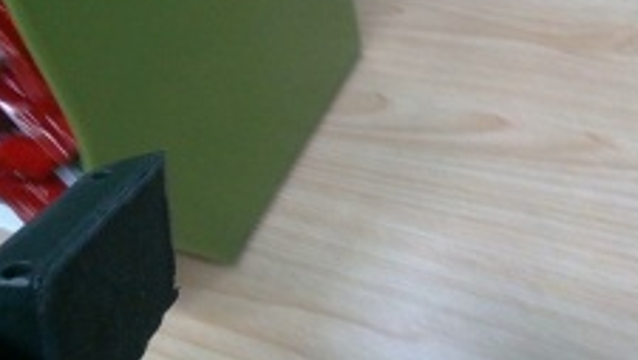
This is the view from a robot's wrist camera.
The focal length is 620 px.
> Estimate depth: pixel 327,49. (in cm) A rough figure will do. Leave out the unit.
24
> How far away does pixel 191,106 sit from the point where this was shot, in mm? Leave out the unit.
173
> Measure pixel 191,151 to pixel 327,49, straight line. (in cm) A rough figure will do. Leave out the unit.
9
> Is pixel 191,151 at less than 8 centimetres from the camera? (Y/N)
N
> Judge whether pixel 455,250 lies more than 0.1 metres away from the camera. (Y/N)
Y
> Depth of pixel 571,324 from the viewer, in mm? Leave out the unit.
177
